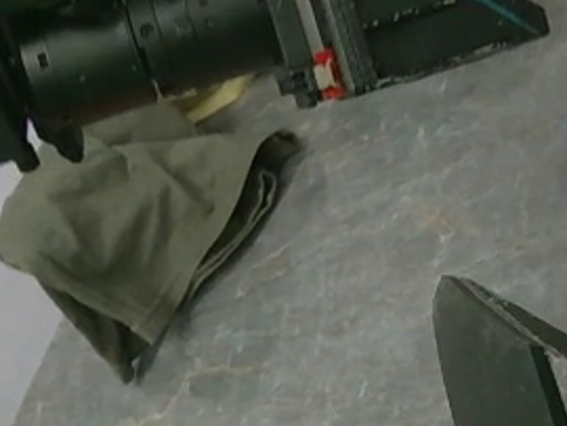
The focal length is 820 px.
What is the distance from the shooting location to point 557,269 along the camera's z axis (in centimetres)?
45.5

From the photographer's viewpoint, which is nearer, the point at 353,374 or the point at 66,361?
the point at 353,374

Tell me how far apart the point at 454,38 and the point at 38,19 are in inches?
6.60

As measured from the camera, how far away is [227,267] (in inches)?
27.10

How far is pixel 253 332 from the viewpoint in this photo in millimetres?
618

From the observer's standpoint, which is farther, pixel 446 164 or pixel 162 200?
pixel 162 200

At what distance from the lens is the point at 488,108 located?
0.560 meters

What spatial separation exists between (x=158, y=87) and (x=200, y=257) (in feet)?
1.138

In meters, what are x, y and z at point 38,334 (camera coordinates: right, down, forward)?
(-0.281, 0.139, 0.928)

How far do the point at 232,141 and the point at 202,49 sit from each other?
0.360m

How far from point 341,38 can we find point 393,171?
1.000 feet

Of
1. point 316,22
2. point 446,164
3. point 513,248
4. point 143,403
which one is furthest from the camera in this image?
point 143,403

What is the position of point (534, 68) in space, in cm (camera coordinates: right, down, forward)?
(16.4, -9.6, 54.9)

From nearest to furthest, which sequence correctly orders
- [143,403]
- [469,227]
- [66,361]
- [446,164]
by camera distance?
[469,227]
[446,164]
[143,403]
[66,361]

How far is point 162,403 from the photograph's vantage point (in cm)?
65.5

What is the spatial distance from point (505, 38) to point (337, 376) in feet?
0.902

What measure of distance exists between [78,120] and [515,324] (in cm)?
26.6

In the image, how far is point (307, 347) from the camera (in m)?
0.565

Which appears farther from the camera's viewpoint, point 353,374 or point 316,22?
point 353,374

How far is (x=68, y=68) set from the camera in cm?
33.1

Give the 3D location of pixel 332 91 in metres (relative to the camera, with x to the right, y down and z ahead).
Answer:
(0.019, -0.049, 0.331)

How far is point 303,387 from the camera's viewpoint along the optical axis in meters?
0.549

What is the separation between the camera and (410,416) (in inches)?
18.63
